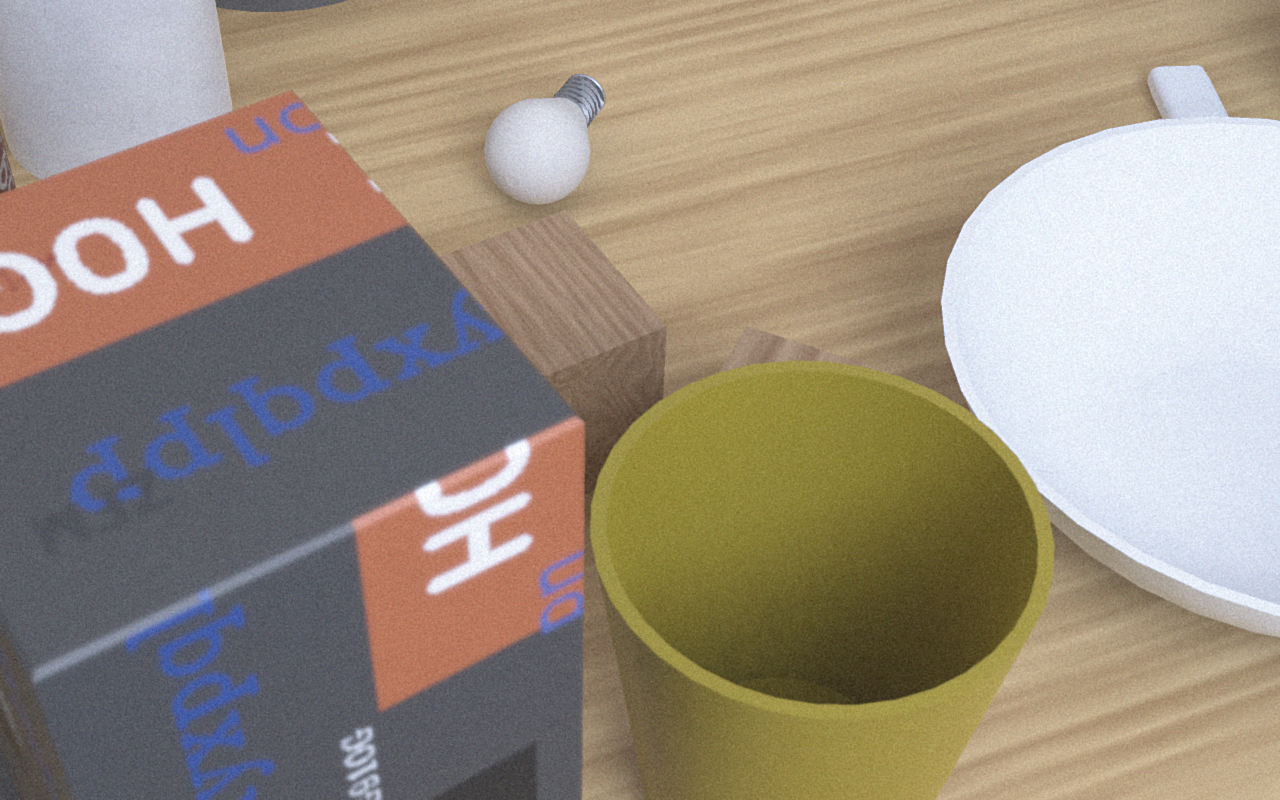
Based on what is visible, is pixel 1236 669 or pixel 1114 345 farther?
pixel 1114 345

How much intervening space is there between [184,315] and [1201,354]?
34.6cm

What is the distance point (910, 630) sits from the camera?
404mm

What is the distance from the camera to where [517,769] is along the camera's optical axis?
26.9cm

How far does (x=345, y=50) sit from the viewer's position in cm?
60.1

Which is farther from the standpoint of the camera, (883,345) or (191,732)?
(883,345)

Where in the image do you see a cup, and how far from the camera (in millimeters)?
(813,582), 413 millimeters

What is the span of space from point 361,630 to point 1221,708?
0.895 ft

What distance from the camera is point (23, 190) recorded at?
0.250m

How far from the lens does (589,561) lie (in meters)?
0.460

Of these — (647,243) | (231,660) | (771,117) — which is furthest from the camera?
(771,117)

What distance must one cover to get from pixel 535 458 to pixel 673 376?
28.2 cm

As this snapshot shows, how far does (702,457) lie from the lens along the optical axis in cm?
38.3

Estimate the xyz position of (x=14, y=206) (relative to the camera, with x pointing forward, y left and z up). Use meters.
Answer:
(0.248, 0.083, 0.026)

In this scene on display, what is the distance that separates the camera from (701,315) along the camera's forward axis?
0.521 meters

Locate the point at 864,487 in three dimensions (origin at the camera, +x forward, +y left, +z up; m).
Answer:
(0.393, -0.047, -0.018)

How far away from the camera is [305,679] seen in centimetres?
22.5

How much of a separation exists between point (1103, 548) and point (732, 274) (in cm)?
15.9
